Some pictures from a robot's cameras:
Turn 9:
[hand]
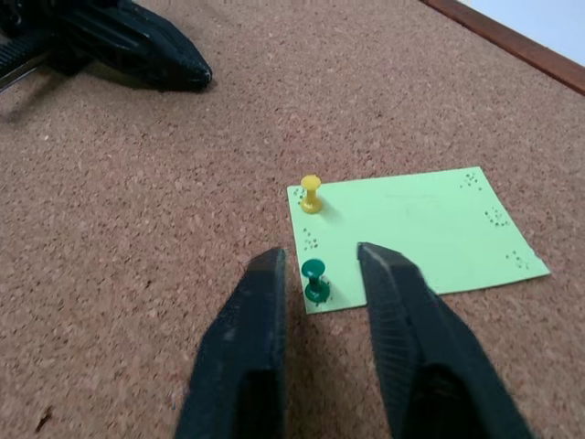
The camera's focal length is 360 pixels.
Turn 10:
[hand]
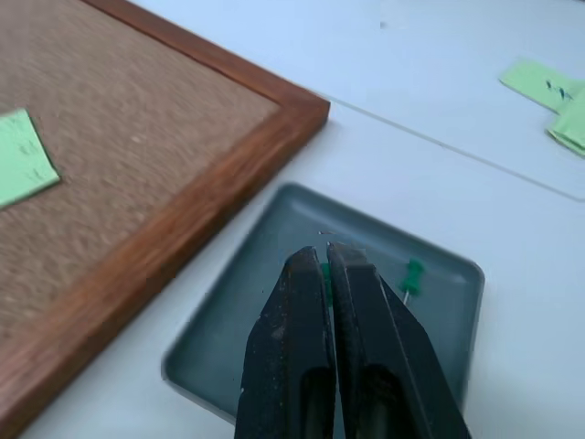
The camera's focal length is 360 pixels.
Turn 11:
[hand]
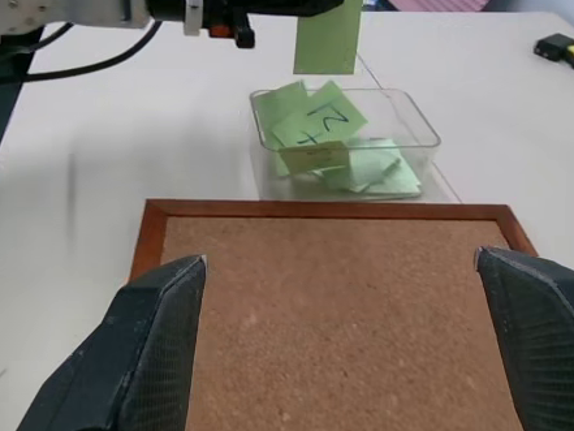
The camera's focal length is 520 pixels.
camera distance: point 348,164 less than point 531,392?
No
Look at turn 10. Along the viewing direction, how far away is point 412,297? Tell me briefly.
Roughly 5.4 inches.
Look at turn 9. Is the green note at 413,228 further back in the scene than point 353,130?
No
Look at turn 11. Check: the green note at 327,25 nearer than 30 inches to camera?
Yes
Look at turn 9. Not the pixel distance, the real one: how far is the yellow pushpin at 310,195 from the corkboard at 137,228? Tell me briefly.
roughly 2.4 inches
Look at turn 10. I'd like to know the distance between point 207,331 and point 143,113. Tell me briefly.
4.2 inches
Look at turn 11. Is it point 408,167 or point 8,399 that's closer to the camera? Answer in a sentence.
That would be point 8,399.
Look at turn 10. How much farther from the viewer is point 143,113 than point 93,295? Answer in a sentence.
It's 2.1 inches farther away.
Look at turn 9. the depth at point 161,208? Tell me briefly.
Roughly 5.1 inches.
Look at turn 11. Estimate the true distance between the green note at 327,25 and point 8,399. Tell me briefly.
Somewhere around 12.3 inches.
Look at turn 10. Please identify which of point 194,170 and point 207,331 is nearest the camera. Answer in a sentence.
Pretty sure it's point 207,331.
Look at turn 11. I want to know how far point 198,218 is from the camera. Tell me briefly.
About 14.9 inches from the camera.
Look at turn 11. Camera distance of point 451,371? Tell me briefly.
Somewhere near 11.5 inches.
